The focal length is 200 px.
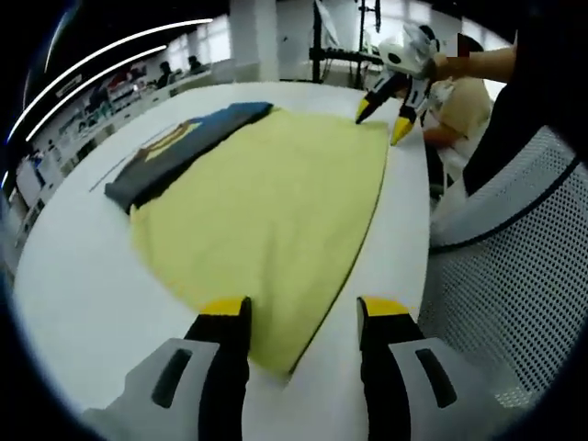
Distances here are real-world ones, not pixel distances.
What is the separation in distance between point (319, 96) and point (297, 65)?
4831 millimetres

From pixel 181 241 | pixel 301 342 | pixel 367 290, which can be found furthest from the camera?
pixel 181 241

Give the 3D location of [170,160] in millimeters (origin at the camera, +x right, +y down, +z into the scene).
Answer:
(-199, -84, 239)

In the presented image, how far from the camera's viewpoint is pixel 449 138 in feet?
2.059

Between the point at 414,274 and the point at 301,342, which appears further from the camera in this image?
the point at 414,274

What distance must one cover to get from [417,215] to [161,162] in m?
0.355

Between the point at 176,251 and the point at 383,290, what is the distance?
0.172 meters

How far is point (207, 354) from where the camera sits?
2.01 inches

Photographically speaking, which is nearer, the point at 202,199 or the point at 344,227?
the point at 344,227

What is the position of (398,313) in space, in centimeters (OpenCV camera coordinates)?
(4.9, 5.0, 8.2)

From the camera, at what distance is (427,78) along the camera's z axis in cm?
19.5

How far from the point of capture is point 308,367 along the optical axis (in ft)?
0.306

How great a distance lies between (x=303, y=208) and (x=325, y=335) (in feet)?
0.366

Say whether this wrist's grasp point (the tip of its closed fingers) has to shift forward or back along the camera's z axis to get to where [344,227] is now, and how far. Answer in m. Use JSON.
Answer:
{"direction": "forward", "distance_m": 0.041}

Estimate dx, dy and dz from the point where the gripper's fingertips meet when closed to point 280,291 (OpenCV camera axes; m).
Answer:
(-0.012, 0.002, 0.002)

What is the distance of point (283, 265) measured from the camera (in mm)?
140

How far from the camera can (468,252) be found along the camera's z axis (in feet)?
0.377

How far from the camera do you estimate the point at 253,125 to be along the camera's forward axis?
31.5 centimetres

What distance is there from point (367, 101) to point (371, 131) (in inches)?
2.24

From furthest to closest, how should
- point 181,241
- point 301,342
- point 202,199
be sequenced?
point 202,199 > point 181,241 > point 301,342

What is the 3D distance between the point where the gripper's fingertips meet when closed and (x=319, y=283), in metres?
0.017

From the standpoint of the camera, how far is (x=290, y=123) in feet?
1.025

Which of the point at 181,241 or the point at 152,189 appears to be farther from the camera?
the point at 152,189

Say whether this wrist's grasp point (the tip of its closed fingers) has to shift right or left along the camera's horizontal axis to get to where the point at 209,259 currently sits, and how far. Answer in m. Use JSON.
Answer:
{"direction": "left", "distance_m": 0.071}

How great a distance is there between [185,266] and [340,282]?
0.123 m

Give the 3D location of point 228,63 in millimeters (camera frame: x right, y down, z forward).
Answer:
(-890, -1840, 1706)

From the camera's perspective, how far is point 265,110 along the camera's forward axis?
34.6 cm
